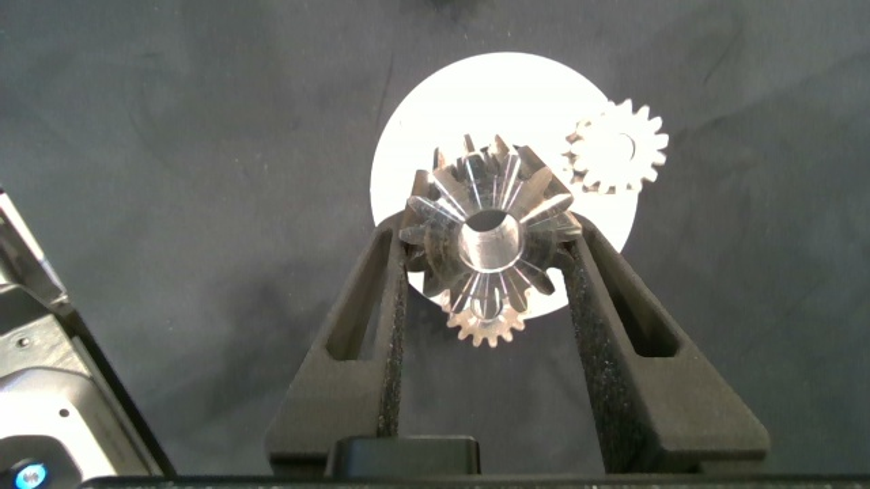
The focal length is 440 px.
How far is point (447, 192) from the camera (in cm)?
10.0
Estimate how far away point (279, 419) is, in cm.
6.7
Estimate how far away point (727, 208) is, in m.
0.23
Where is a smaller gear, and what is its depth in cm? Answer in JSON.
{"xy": [617, 141], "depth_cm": 19.4}
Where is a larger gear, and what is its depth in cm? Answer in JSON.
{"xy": [479, 262], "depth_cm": 10.7}
